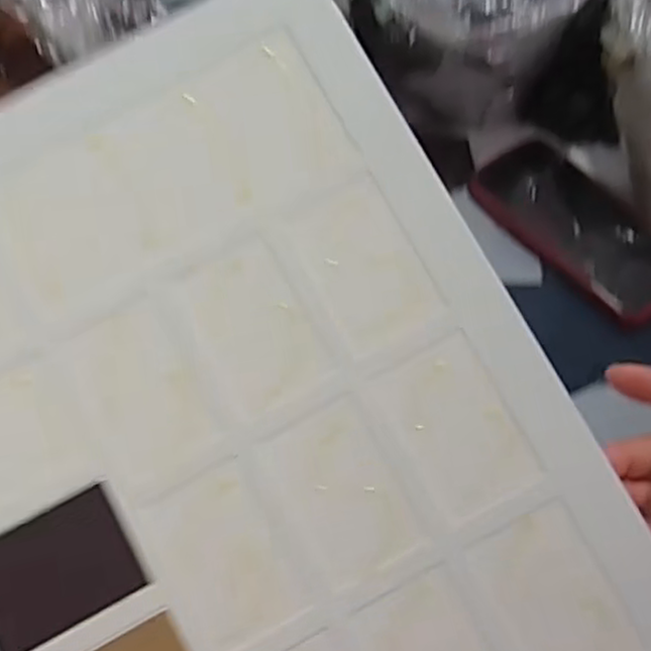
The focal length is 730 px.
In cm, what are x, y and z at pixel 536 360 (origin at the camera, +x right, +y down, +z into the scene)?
(9.1, 1.5, 30.8)

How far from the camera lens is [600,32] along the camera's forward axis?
1.740ft

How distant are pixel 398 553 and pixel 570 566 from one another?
7.0cm

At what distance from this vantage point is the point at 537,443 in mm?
301

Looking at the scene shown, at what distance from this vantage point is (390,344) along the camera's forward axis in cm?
30.9

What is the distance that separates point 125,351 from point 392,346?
117 millimetres

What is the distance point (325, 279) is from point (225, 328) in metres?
0.050

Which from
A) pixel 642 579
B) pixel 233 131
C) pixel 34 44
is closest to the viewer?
pixel 642 579

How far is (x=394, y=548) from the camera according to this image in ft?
0.989

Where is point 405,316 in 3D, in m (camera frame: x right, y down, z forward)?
(0.035, -0.004, 0.310)

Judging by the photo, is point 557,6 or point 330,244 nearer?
point 330,244

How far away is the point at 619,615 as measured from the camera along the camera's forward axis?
11.35 inches

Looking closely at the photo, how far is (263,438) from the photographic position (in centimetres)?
31.4

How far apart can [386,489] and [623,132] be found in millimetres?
368

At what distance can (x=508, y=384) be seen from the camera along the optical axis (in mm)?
305

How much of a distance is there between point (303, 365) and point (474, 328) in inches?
2.98

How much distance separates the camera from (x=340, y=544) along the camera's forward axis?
0.304 meters

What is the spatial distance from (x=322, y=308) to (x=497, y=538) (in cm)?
12.0

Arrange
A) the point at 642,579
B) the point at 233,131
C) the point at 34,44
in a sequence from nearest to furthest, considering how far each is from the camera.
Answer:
1. the point at 642,579
2. the point at 233,131
3. the point at 34,44

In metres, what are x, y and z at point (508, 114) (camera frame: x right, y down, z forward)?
(0.151, -0.173, 0.590)

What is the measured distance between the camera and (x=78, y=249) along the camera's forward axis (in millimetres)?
326

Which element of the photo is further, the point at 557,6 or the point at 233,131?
the point at 557,6

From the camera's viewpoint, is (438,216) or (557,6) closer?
(438,216)
